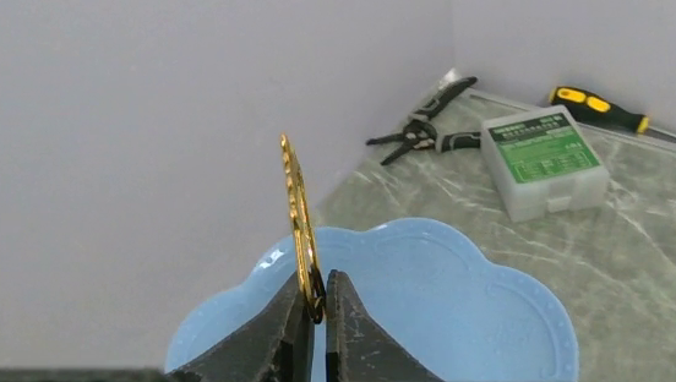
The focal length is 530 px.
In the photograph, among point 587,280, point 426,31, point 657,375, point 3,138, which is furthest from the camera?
point 426,31

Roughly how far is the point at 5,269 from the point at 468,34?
53.8cm

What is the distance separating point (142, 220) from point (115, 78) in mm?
108

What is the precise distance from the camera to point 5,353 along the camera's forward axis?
346 millimetres

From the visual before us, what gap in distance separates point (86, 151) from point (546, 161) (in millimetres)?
376

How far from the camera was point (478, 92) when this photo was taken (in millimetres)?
646

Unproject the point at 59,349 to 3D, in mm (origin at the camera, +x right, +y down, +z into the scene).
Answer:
(-201, 115, 376)

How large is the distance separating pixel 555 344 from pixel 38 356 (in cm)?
34.4

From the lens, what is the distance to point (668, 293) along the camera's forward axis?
40.9 centimetres

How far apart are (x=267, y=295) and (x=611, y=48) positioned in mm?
484

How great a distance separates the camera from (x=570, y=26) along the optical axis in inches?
21.90

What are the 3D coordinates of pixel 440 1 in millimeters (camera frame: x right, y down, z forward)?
(117, -215, 611)

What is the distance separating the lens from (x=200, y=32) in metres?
0.386

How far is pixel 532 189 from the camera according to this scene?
461 mm

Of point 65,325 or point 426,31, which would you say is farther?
point 426,31

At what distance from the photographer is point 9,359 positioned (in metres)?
0.349

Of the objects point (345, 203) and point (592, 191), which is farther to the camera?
point (345, 203)

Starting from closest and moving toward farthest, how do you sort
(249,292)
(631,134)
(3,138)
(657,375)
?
(249,292), (3,138), (657,375), (631,134)

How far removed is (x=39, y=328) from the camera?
36.0cm

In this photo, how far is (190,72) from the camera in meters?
0.391

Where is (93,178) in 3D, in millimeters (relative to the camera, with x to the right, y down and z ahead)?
(-165, -8, 358)

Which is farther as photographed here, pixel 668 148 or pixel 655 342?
pixel 668 148

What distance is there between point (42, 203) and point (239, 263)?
19.3 centimetres
